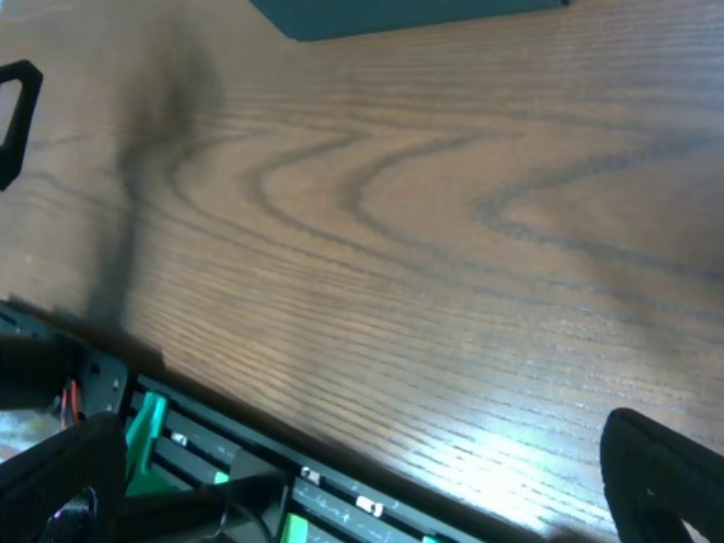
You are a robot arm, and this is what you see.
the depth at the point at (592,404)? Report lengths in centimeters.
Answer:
23.1 cm
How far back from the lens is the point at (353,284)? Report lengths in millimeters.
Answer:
315 mm
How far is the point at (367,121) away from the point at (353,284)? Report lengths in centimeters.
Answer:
11.3 cm
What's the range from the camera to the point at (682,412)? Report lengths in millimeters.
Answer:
212 mm
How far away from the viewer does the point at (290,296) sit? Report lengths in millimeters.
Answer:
341 mm
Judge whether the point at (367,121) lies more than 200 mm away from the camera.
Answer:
yes
